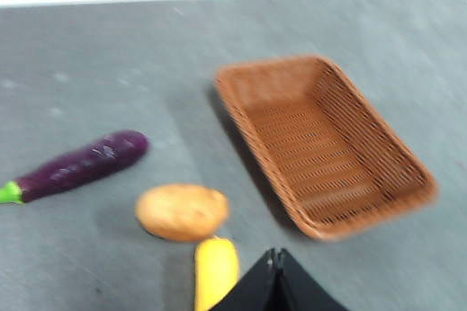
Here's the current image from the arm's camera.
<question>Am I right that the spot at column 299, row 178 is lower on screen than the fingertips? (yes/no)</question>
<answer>No.</answer>
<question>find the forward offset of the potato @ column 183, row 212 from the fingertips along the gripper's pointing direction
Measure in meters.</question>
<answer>0.258 m.</answer>
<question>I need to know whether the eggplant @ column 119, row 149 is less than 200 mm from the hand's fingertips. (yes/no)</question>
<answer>No.</answer>
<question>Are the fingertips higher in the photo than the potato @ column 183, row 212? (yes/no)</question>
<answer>No.</answer>
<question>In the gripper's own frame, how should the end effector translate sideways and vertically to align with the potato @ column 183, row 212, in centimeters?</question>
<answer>Left 9.4 cm; down 10.3 cm.</answer>
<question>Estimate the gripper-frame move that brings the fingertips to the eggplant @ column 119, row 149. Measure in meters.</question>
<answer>Left 0.182 m; down 0.061 m; forward 0.340 m.</answer>
